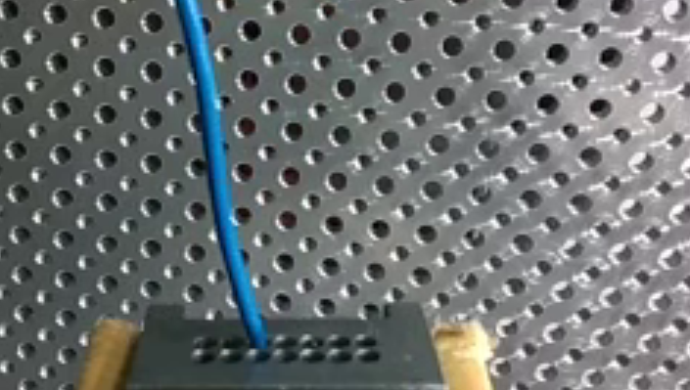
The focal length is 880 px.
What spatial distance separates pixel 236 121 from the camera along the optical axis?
367 mm

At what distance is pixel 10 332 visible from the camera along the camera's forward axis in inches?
16.11

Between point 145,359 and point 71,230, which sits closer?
point 145,359

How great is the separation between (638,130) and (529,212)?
53 mm

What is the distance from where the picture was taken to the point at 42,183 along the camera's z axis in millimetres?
380

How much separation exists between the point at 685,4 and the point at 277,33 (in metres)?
0.15

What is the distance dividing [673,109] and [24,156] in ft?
0.88

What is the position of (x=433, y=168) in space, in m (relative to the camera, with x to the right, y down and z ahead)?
(0.036, -0.011, 0.370)

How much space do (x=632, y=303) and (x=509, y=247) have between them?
0.191ft

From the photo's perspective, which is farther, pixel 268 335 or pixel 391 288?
pixel 391 288

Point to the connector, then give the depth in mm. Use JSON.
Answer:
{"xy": [283, 359], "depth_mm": 119}

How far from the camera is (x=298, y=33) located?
359mm

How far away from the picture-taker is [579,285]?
0.39 m

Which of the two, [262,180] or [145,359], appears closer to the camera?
[145,359]

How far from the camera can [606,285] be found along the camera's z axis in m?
0.39

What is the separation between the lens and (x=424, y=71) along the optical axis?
362 millimetres

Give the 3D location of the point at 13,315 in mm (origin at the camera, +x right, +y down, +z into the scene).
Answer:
(-155, 56, 403)

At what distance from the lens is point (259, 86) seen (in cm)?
36.2
